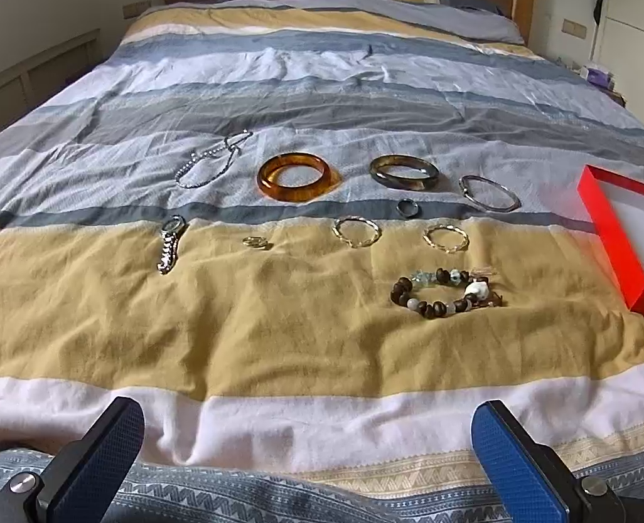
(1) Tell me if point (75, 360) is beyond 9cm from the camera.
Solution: yes
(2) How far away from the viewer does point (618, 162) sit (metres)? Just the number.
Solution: 0.491
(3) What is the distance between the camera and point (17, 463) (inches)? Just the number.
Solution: 6.0
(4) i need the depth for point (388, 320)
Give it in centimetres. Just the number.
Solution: 24.5
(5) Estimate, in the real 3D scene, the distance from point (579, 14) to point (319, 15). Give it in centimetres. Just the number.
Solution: 154.0
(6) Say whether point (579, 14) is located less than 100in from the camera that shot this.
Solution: yes
